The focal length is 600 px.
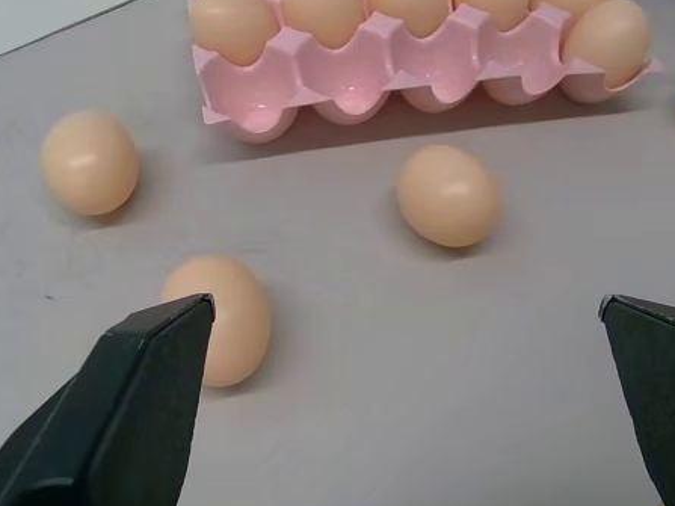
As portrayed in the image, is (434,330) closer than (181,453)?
No

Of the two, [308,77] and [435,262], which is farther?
[308,77]

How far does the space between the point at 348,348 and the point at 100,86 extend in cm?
19.8

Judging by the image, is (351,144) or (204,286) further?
(351,144)

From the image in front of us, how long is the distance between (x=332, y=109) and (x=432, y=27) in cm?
7.6

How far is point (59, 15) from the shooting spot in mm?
350

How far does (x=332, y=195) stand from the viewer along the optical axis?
0.269 meters

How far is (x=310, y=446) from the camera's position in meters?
0.196

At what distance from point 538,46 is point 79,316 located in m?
0.250

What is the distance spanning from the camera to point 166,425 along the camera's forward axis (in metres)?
0.078

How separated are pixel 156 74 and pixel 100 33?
0.052 m

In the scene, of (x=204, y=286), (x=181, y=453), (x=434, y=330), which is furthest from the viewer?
(x=434, y=330)

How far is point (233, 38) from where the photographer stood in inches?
11.27

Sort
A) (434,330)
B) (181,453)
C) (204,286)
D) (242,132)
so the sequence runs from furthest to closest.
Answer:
(242,132) → (434,330) → (204,286) → (181,453)

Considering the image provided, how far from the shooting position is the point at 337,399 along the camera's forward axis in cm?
20.7

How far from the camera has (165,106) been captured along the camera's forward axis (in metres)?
0.305

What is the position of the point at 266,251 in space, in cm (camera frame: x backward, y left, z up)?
(-24.9, 2.9, 0.0)

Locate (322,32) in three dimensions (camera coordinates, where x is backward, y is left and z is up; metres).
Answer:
(-0.293, 0.007, 0.106)

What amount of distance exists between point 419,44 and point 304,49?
5.8 centimetres

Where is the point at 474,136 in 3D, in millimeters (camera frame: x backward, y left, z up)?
(-296, -68, 57)

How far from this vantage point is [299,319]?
8.98 inches

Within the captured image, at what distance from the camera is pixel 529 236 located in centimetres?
25.6

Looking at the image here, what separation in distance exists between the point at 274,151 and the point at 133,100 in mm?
81
